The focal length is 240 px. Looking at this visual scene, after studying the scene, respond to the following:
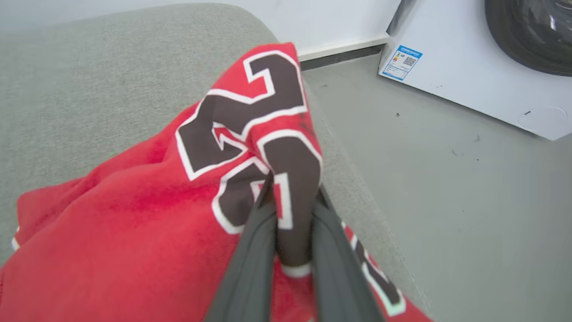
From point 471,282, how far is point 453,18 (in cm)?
63.7

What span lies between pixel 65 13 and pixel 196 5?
0.865 feet

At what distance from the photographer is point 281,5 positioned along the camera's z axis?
0.554 meters

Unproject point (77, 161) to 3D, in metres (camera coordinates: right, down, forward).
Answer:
(-0.162, 0.001, 0.183)

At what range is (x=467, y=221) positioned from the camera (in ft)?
1.966

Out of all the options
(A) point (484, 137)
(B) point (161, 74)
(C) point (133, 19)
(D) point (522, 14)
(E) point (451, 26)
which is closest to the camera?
(B) point (161, 74)

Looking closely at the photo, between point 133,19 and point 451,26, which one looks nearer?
point 133,19

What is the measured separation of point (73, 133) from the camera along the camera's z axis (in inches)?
7.65

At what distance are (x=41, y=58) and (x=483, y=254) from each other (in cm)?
86.6

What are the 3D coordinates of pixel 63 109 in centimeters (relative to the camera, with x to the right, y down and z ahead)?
(-19.3, -4.5, 20.4)

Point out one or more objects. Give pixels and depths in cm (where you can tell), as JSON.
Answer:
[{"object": "garment", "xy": [123, 238]}, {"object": "floor", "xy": [467, 205], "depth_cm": 61.8}, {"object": "small blue label", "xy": [401, 61], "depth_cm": 71.6}, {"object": "washing machine", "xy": [467, 81], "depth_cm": 68.6}]

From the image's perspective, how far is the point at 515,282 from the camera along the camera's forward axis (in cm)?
53.9

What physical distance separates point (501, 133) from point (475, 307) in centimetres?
54.3

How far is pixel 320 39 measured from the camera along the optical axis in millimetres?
688

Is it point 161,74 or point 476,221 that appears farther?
point 476,221

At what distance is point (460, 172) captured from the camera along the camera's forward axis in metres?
0.660

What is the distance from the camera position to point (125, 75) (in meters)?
0.233

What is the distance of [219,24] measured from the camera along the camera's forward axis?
30.8 centimetres
